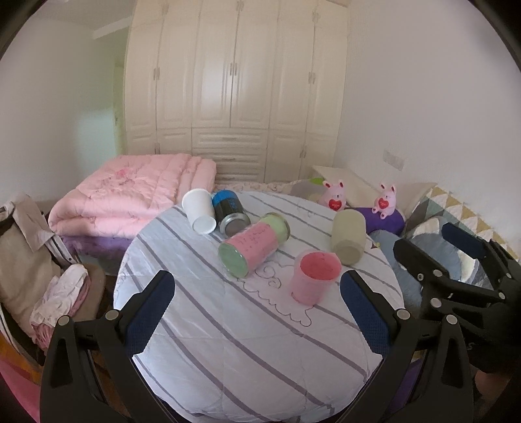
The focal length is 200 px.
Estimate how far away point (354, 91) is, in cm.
156.6
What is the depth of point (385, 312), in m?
0.065
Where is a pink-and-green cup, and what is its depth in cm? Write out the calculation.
Pixel: (252, 249)
Edges: (245, 229), (266, 258)
Apparent size = √((266 − 245)² + (258 − 229)²) = 36 px
Physical size ≈ 6.0 cm
Depth = focal length × physical size / apparent size = 200 × 6.0 / 36 = 33.3 cm
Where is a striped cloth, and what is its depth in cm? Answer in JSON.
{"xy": [247, 351], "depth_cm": 20.8}
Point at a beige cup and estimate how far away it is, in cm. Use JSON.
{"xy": [348, 241], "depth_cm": 34.0}
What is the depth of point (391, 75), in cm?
102.1
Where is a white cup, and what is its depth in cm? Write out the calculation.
Pixel: (199, 210)
Edges: (186, 214), (214, 209)
Apparent size = √((214 − 186)² + (214 − 209)²) = 28 px
Physical size ≈ 6.1 cm
Depth = focal length × physical size / apparent size = 200 × 6.1 / 28 = 43.6 cm
